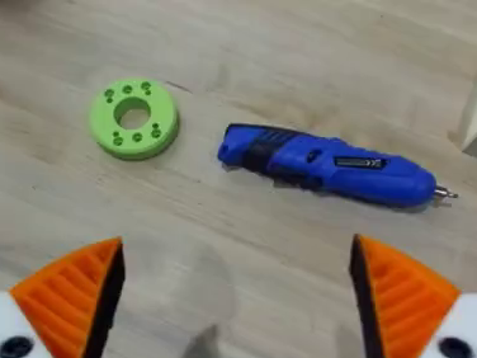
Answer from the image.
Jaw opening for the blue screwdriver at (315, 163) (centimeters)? Approx. 4.9 centimeters.
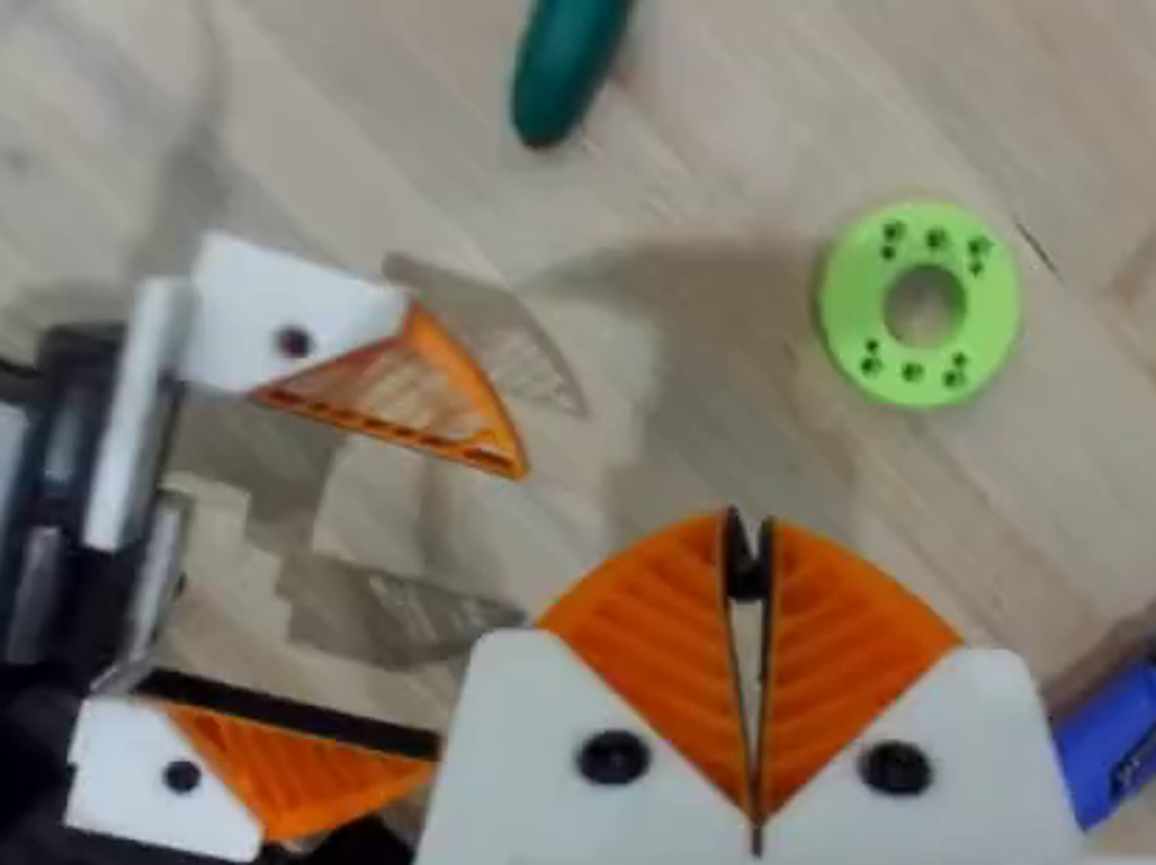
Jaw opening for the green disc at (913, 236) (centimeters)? Approx. 8.8 centimeters.
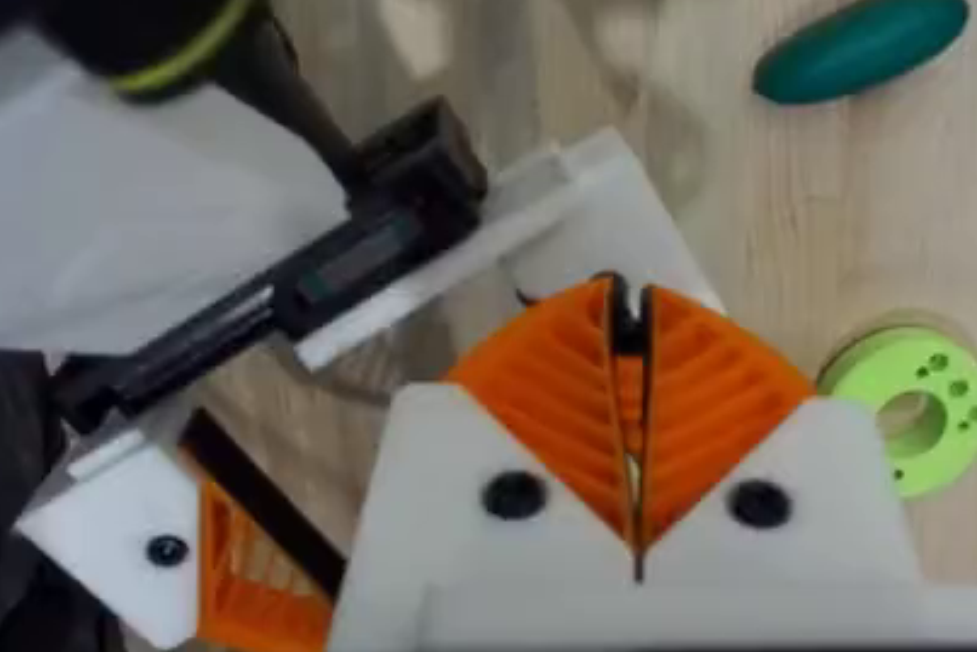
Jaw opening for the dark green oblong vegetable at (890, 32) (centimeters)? Approx. 3.3 centimeters.
